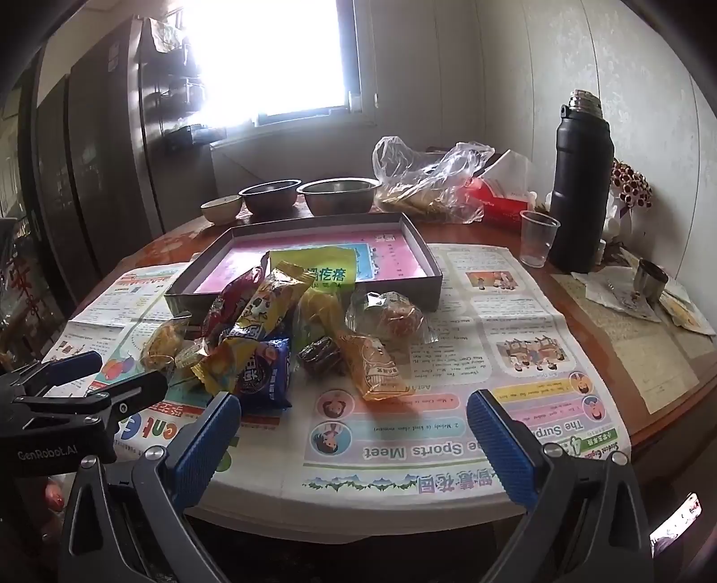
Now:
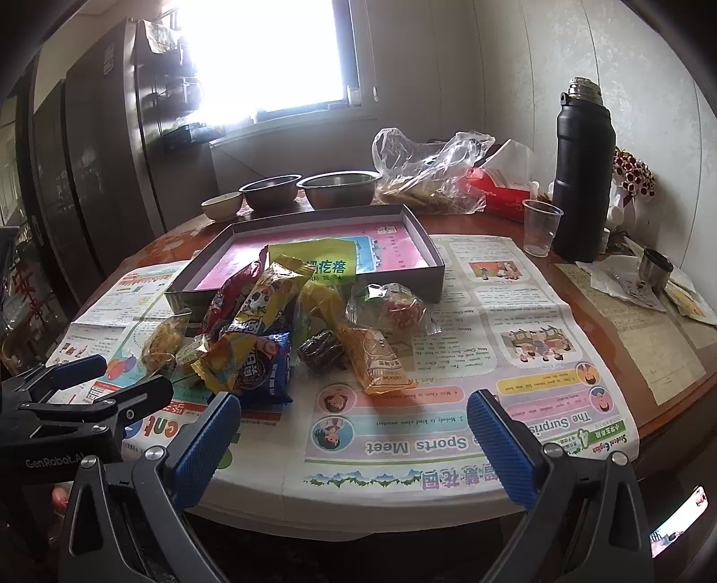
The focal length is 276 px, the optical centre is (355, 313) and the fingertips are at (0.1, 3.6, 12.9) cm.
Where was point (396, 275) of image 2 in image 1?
[395, 284]
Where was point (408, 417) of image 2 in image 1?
[405, 423]
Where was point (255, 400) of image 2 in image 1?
[255, 405]
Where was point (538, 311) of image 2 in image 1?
[533, 321]
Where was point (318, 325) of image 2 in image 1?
[317, 331]
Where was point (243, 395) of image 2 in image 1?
[242, 399]
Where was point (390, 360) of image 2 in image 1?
[388, 367]
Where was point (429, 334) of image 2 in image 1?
[426, 343]
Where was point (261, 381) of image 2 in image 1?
[261, 386]
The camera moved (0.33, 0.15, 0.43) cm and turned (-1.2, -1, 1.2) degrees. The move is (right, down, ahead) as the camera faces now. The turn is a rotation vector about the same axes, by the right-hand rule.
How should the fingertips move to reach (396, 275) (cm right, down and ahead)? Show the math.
In image 1: (395, 284)
Lens distortion: small
Without the rotation = (395, 284) rotated by (1.2, 1, -1.2) degrees = (399, 277)
Parallax in x = 399 − 396 = 3 px, too small to triangulate
Depth ≈ 24.6 cm
Right of the camera = (x − centre x) × depth ÷ focal length = (396 − 355) × 24.6 ÷ 276 = 3.7 cm
Down from the camera = (y − centre y) × depth ÷ focal length = (275 − 313) × 24.6 ÷ 276 = -3.4 cm
Offset = (right, down, depth) − fingertips = (3.7, -3.4, 24.6) − (0.1, 3.6, 12.9) = (3.6, -7.0, 11.7) cm
Between the fingers? no
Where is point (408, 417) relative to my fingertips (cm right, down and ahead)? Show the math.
In image 1: (405, 423)
Lens distortion: small
Without the rotation = (405, 423) rotated by (1.2, 1, -1.2) degrees = (412, 416)
Parallax in x = 412 − 408 = 4 px, too small to triangulate
Depth ≈ 17.1 cm
Right of the camera ≈ 3.5 cm
Down from the camera ≈ 6.9 cm
Offset = (right, down, depth) − fingertips = (3.5, 6.9, 17.1) − (0.1, 3.6, 12.9) = (3.4, 3.3, 4.2) cm
Between the fingers? no
